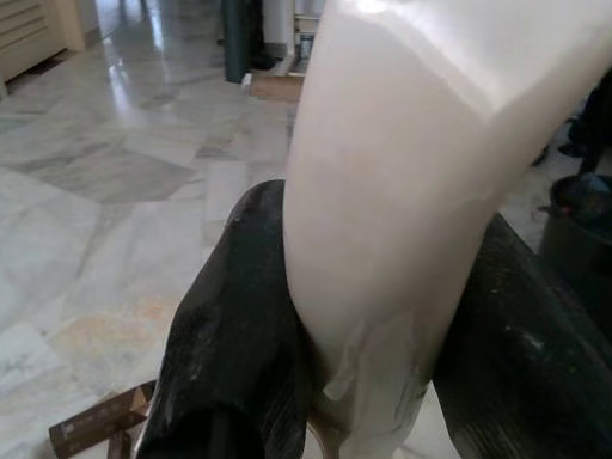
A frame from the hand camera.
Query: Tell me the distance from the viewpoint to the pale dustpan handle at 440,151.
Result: The pale dustpan handle at 440,151 sits about 2.5 inches away.
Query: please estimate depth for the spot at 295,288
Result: 2.4 inches.
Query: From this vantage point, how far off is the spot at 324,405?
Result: I'd estimate 2.8 inches.
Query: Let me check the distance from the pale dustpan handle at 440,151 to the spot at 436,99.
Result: My estimate is 0.3 inches.
